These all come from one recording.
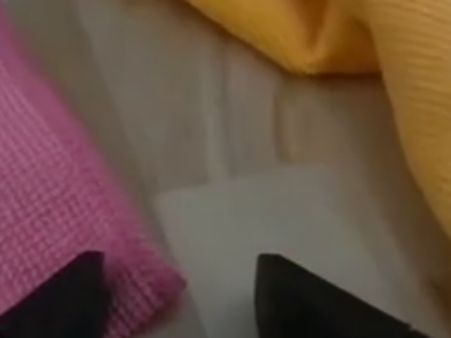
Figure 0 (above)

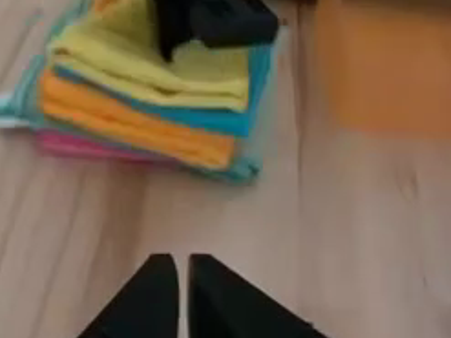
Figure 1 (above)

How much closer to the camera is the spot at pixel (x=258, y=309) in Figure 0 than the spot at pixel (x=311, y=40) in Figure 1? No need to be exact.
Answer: 488 millimeters.
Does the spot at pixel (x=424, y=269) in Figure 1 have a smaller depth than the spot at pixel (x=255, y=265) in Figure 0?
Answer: No.
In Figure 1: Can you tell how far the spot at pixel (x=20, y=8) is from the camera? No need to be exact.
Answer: 569 millimeters.
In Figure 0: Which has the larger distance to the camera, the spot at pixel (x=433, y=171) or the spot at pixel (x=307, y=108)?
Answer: The spot at pixel (x=307, y=108).
